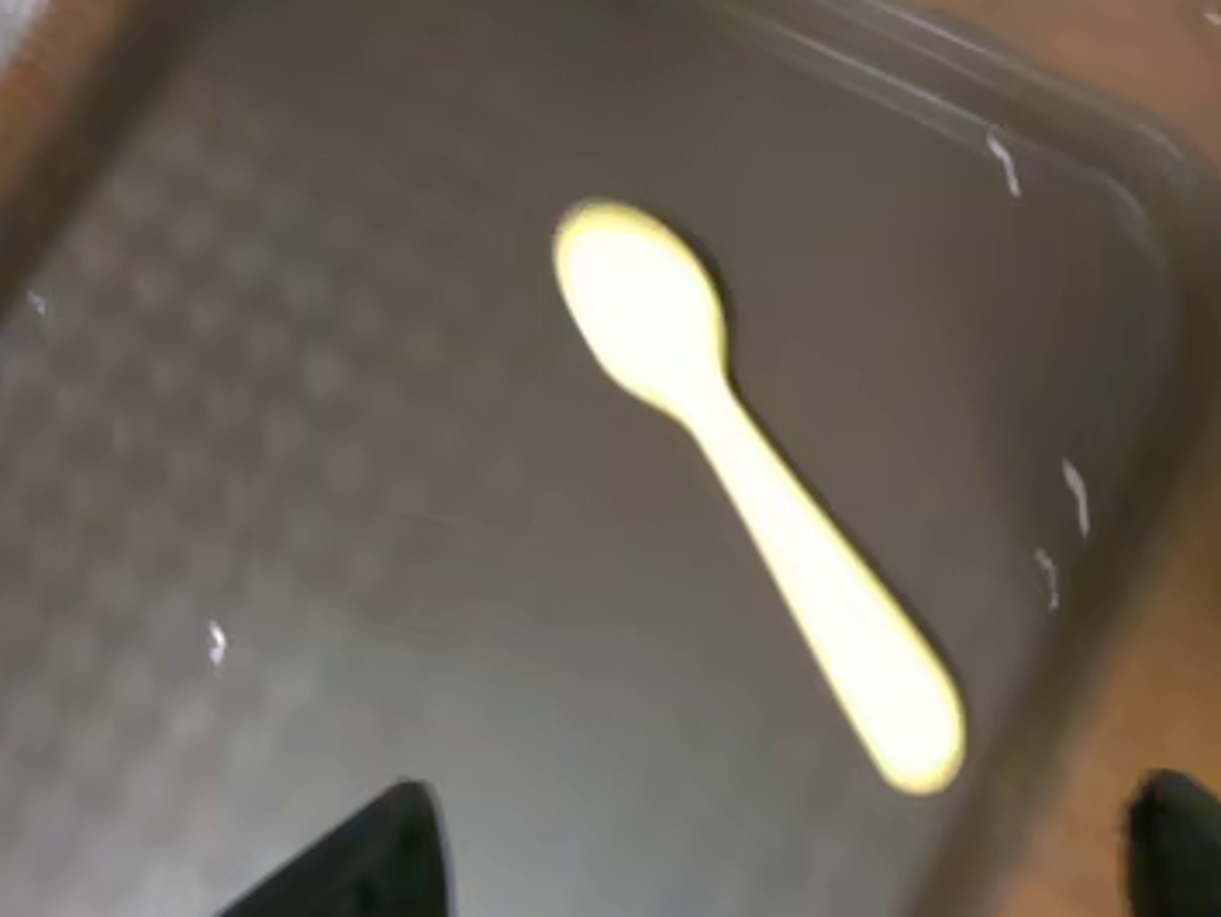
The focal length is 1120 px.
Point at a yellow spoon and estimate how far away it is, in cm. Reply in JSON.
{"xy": [643, 298], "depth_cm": 29.0}
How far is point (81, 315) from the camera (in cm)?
29.2
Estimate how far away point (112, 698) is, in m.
0.271
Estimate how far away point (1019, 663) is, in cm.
27.0
